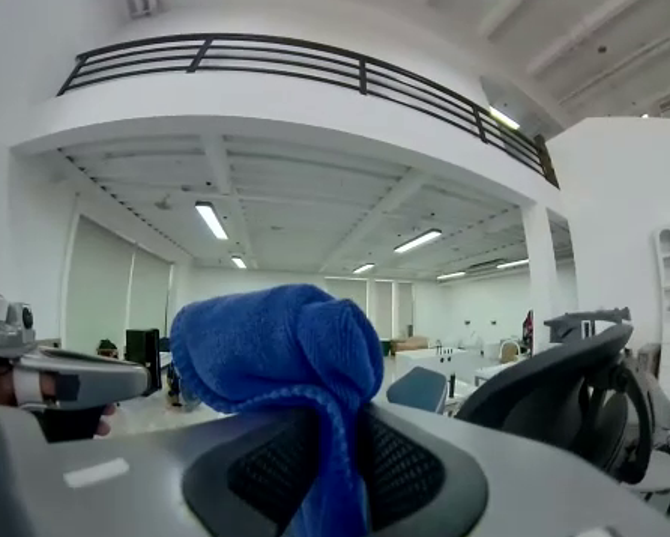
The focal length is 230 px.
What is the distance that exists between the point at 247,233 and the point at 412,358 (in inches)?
154.27

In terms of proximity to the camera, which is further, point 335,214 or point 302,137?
point 335,214

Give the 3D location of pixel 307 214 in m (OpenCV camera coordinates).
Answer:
(-0.426, -0.834, 3.458)

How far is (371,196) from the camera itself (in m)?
2.90

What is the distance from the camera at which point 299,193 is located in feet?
9.37

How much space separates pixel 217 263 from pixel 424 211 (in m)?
4.72

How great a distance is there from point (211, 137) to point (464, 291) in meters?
6.35

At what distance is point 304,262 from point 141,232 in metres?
3.61

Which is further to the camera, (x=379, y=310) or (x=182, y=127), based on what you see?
(x=379, y=310)

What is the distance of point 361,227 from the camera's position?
12.106 feet

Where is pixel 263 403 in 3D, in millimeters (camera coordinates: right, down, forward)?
(-31, 56, 83)

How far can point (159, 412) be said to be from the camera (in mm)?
2300

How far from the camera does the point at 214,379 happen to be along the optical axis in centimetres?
8.4

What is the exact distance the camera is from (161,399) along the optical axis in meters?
2.74

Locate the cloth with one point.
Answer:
[283,358]

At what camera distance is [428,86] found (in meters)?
2.20

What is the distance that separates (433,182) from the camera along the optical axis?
2.49 m

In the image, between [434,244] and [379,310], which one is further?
[379,310]
